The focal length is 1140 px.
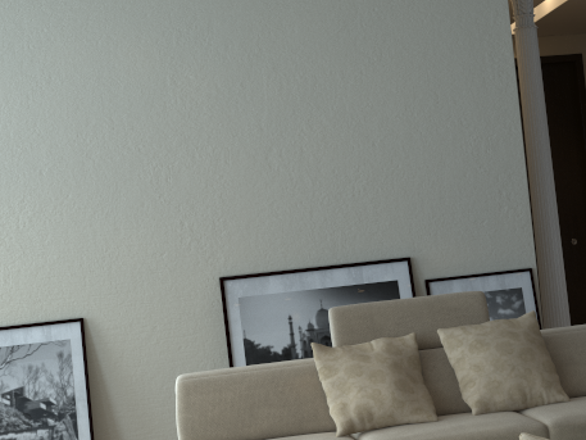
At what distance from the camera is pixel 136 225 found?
6.86 metres

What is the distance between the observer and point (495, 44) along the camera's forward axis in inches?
283

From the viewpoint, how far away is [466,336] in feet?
17.6

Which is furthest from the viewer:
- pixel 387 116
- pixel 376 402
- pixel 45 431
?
pixel 387 116

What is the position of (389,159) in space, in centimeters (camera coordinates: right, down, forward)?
(60, -37, 706)

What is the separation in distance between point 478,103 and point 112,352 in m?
2.73

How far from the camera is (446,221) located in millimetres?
7086

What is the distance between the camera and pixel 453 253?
23.2ft

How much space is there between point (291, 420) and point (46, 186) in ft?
7.91

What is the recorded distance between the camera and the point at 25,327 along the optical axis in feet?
22.1

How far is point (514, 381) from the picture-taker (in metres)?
5.22

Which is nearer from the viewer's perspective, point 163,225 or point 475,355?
point 475,355

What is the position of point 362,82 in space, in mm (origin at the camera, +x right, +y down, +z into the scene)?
(433, -852, 7069)

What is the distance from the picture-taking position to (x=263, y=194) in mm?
6961

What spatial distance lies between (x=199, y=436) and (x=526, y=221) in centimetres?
291

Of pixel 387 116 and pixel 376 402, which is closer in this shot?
pixel 376 402

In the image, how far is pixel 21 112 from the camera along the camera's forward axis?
6.82 m

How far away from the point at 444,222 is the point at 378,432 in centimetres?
234

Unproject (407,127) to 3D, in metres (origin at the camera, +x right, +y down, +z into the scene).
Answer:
(0.71, -0.58, 7.09)

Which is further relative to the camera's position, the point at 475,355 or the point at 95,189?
the point at 95,189

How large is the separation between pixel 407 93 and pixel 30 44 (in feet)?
7.48

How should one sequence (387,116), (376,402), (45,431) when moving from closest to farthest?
(376,402)
(45,431)
(387,116)

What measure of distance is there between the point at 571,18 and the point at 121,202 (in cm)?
463
